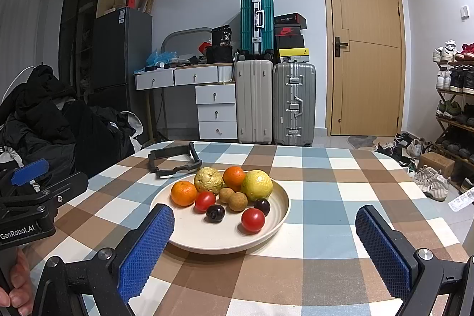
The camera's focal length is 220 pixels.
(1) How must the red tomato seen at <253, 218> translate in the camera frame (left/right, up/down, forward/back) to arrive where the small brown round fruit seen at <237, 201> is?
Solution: 0.025 m to the left, 0.010 m up, 0.041 m forward
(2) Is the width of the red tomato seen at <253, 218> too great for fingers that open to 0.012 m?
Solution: yes
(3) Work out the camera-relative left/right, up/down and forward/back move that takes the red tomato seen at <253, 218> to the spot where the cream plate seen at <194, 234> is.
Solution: 0.078 m to the left, 0.025 m down, 0.003 m back
